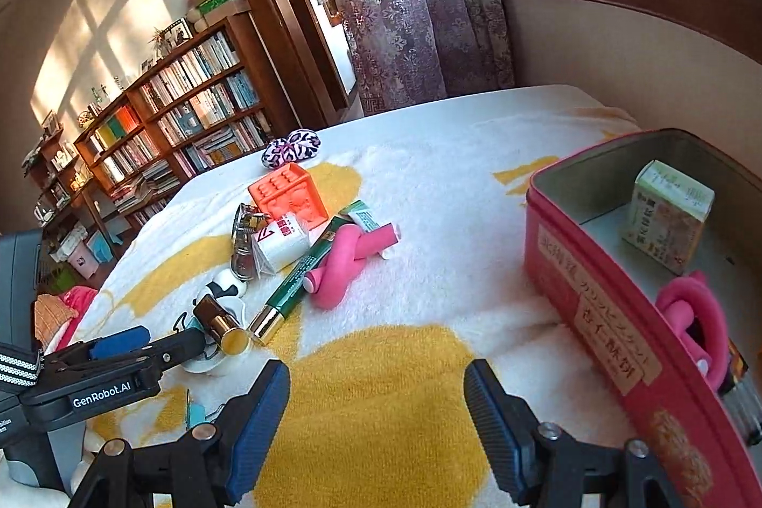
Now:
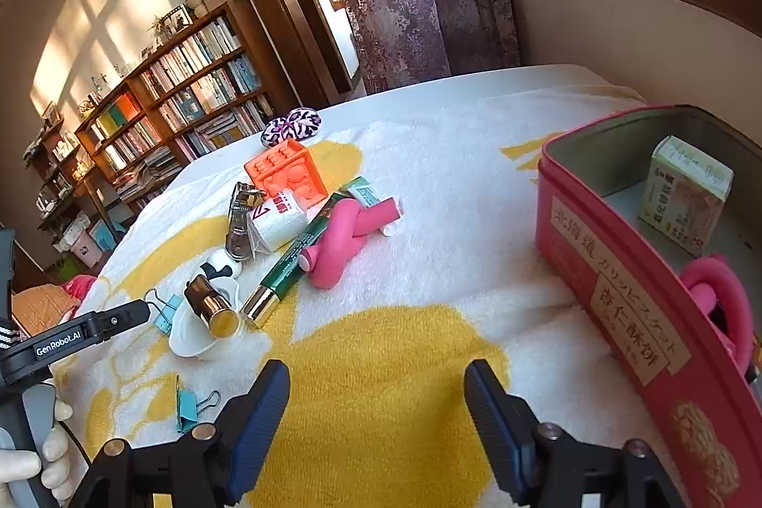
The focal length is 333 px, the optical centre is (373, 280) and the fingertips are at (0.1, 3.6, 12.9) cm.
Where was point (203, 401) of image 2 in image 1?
[211, 413]
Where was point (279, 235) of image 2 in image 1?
[283, 256]
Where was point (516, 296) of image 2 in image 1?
[504, 315]
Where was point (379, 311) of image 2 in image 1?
[379, 330]
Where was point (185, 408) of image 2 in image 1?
[194, 420]
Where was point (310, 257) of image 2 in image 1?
[315, 279]
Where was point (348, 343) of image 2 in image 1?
[350, 359]
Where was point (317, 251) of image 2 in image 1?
[321, 274]
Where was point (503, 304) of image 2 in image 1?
[492, 323]
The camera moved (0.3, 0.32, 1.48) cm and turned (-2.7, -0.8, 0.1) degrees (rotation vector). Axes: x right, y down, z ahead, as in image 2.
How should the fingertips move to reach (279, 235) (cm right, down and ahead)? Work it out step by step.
Match in image 1: (283, 256)
Lens distortion: small
Without the rotation = (283, 256) rotated by (2.7, 0.8, -0.1) degrees = (288, 240)
Parallax in x = 288 - 279 = 9 px, too small to triangulate
Depth ≈ 24.6 cm
Right of the camera ≈ -7.2 cm
Down from the camera ≈ -3.5 cm
From the fingertips = (right, down, depth) - fingertips = (-7.2, -3.5, 24.6) - (0.1, 3.6, 12.9) = (-7.3, -7.1, 11.7) cm
Is that point where the fingertips would close? no
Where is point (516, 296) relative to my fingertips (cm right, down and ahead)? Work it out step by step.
Match in image 1: (504, 315)
Lens distortion: small
Without the rotation = (504, 315) rotated by (2.7, 0.8, -0.1) degrees = (509, 299)
Parallax in x = 509 - 516 = -7 px, too small to triangulate
Depth ≈ 15.6 cm
Right of the camera ≈ 7.1 cm
Down from the camera ≈ 0.8 cm
From the fingertips = (right, down, depth) - fingertips = (7.1, 0.8, 15.6) - (0.1, 3.6, 12.9) = (7.0, -2.8, 2.7) cm
Is that point where the fingertips would close? no
